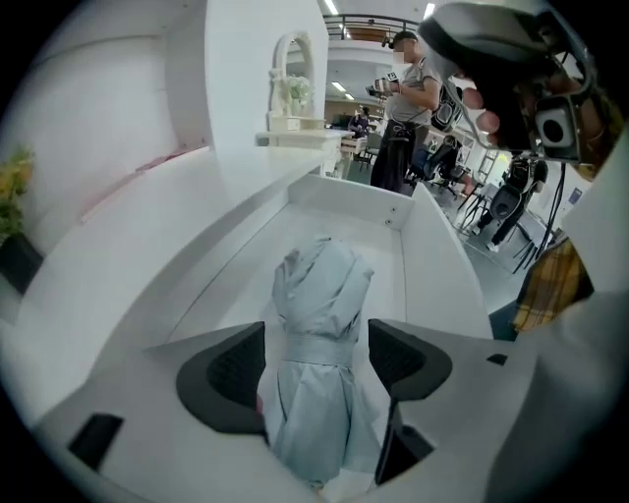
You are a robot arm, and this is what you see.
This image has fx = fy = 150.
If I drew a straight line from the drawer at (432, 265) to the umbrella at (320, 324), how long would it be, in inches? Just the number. 6.2
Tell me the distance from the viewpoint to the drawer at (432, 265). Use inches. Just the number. 6.2
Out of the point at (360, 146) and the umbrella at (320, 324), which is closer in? umbrella at (320, 324)
